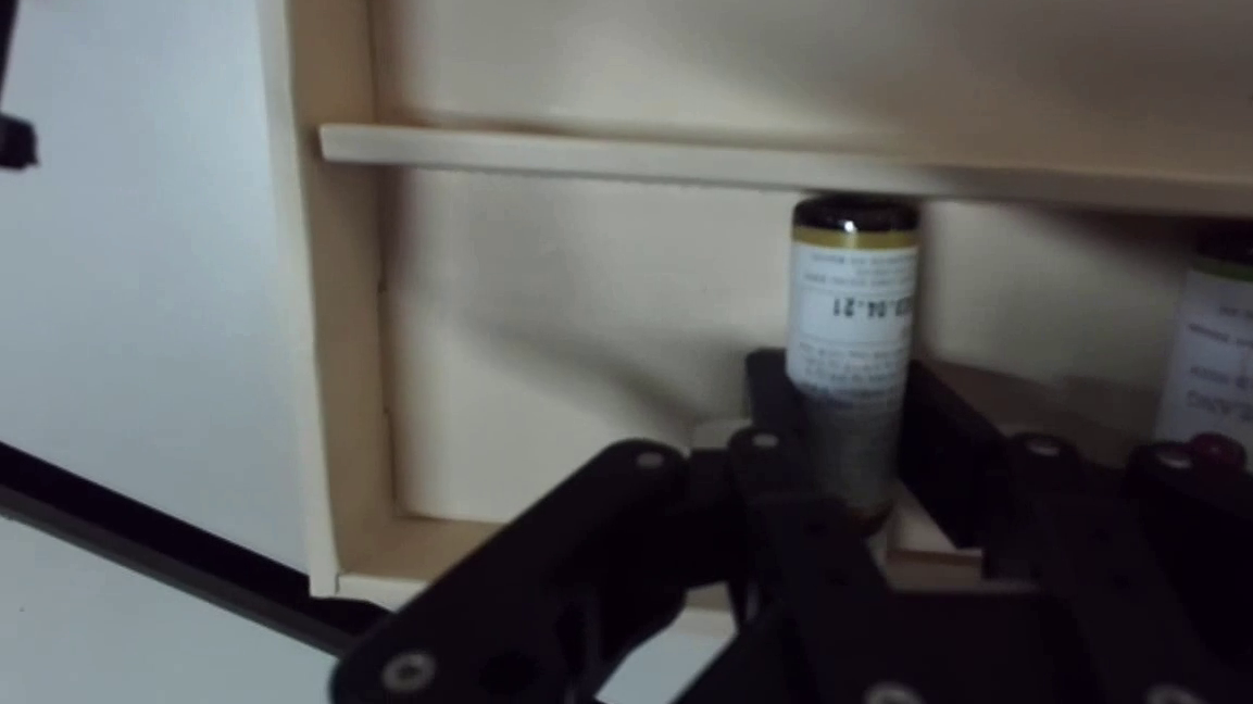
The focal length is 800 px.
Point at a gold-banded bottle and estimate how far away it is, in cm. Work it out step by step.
Position in the image: (854, 294)
Opposite edges: (784, 357), (908, 363)
Span in pixels = √((908 − 784)² + (363 − 357)²) = 124 px
True span ≈ 2.3 cm
Distance from the camera = focal length × true span / span in pixels = 800 × 2.3 / 124 = 14.8 cm
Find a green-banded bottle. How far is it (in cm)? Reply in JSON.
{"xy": [1250, 355], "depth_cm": 14.6}
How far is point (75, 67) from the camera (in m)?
0.17
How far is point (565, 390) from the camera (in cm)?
17.6
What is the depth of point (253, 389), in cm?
18.2
